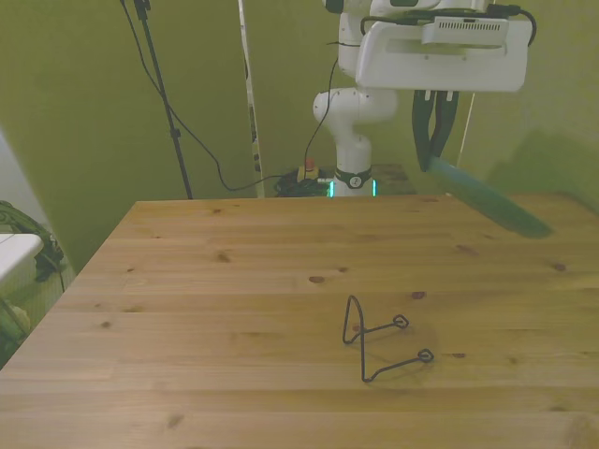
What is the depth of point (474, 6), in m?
0.39
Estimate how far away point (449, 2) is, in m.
0.39
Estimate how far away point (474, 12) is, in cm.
39.4
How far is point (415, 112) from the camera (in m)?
0.46
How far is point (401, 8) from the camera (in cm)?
39.6
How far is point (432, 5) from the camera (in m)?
0.39
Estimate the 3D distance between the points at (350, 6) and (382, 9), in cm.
48.9
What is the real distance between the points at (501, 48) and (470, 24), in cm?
4.8
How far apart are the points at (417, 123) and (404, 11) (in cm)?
12.6
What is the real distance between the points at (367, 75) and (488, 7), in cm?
15.1
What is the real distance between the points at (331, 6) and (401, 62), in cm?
49.6
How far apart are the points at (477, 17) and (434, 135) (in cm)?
13.3
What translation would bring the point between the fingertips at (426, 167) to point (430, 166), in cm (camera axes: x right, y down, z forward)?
0.2, -0.1, -0.9
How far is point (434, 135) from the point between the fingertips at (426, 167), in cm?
4.4
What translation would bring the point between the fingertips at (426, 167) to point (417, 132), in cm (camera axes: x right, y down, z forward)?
-1.6, -4.3, -1.6
